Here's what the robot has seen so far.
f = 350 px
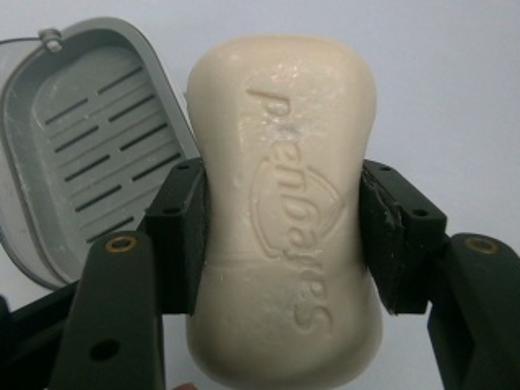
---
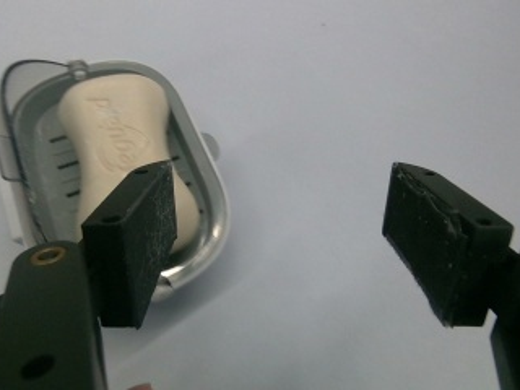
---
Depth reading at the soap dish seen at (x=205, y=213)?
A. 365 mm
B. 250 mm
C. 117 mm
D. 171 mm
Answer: D
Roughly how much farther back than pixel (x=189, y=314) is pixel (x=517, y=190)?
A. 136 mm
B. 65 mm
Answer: B
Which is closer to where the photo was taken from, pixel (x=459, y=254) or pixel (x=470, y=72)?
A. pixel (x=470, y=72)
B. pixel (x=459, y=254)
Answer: B
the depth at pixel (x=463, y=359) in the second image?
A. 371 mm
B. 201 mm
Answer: B
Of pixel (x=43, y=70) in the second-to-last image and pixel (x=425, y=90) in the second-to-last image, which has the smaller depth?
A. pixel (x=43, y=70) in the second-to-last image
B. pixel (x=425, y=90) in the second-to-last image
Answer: A
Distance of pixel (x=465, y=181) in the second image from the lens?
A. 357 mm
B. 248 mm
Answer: B
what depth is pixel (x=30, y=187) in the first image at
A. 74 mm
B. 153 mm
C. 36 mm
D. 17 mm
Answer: B
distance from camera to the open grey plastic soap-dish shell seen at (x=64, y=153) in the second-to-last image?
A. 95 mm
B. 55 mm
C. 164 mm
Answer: C
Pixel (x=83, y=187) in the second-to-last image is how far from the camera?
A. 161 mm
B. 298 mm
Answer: A
